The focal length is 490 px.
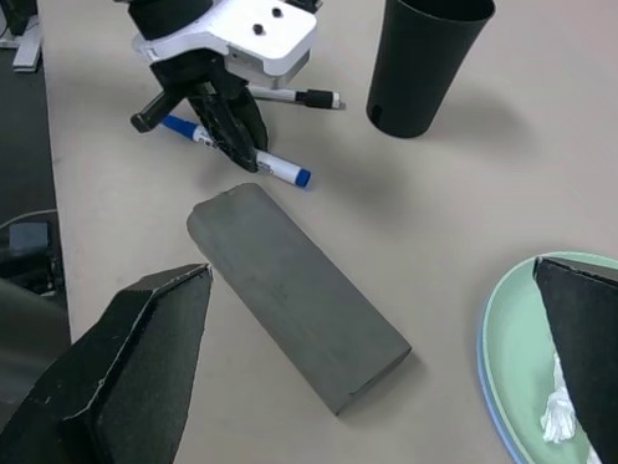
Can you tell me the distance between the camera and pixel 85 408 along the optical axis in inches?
2.32

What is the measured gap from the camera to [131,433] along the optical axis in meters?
0.068

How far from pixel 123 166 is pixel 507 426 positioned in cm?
30.1

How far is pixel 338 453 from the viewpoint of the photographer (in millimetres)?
252

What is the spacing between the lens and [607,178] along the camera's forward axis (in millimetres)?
423

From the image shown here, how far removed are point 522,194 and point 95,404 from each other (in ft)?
1.296

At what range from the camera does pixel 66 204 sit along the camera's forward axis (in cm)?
33.2

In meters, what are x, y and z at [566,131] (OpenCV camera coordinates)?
(0.245, -0.096, 0.457)

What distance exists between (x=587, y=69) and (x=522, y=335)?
0.382 m

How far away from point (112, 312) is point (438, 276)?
0.935 ft

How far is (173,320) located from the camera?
0.083 m

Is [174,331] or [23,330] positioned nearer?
[174,331]

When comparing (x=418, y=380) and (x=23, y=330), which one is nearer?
(x=418, y=380)

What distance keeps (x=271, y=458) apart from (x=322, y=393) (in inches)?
1.62

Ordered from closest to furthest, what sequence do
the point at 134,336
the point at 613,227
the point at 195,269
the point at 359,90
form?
1. the point at 134,336
2. the point at 195,269
3. the point at 613,227
4. the point at 359,90

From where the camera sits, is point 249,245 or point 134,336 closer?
point 134,336

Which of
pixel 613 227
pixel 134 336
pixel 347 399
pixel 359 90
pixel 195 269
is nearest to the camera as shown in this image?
pixel 134 336

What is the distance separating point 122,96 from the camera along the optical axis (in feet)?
1.332

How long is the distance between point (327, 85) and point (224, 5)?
0.177 metres

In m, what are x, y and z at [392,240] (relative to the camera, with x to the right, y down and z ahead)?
(0.059, 0.006, 0.347)

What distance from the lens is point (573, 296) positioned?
0.291 feet

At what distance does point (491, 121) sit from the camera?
44.9cm

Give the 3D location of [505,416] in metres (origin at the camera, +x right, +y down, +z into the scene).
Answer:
(0.102, 0.096, 0.252)
